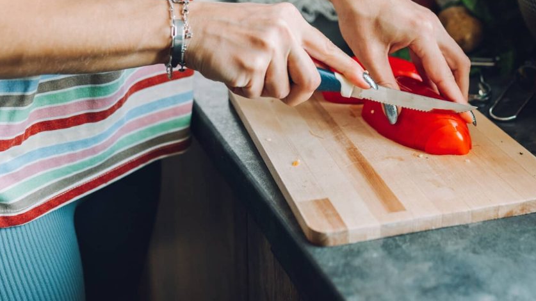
Measured from the camera, the closer of point <438, 44> and the silver bracelet at <177, 36> is the silver bracelet at <177, 36>.
The depth of the red bell pepper at <421, 123> is 97.5 centimeters.
Judging by eye, the serrated knife at <387, 95> is 97.4 centimeters from the camera.
The green leafy vegetable at <497, 2> lies at roughly 125.6 centimeters from the camera.
In this image, the depth of point <139, 47> is roughly 89.4 centimeters.
